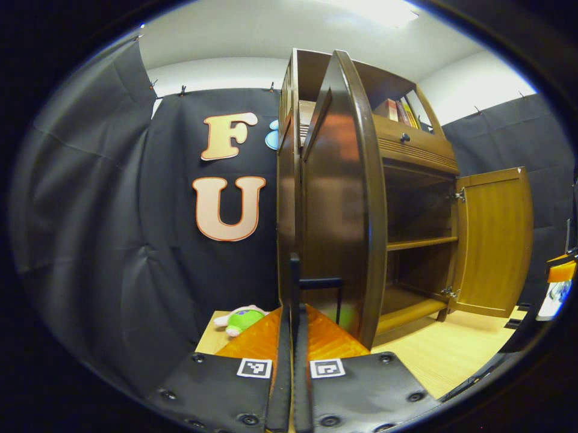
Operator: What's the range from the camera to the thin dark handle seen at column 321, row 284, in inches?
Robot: 5.0 inches.
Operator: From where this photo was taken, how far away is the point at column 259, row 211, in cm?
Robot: I'd estimate 89.2 centimetres.
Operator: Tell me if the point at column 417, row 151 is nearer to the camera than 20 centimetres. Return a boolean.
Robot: False
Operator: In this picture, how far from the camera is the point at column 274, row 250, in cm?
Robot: 90.5 centimetres, roughly.
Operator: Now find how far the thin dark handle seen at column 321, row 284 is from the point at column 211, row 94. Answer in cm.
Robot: My estimate is 133.9 centimetres.
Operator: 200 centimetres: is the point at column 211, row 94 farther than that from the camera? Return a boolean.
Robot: False
